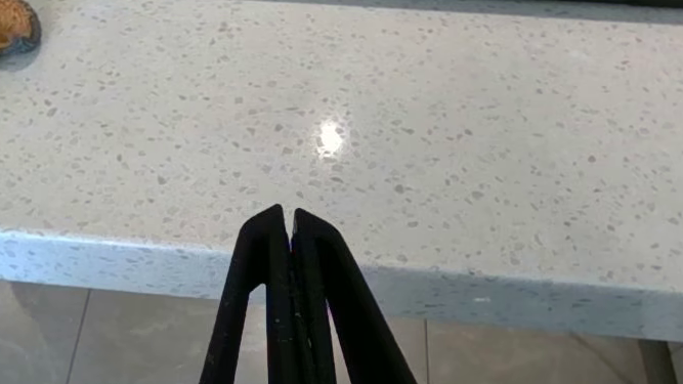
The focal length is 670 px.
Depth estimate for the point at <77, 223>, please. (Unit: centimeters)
25.4 cm
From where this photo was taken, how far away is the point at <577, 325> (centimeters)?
29.1 cm
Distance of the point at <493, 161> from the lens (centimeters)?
30.3 cm
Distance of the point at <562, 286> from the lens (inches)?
10.6 in
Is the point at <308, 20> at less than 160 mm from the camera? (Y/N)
N
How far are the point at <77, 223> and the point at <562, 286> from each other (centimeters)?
19.1 cm
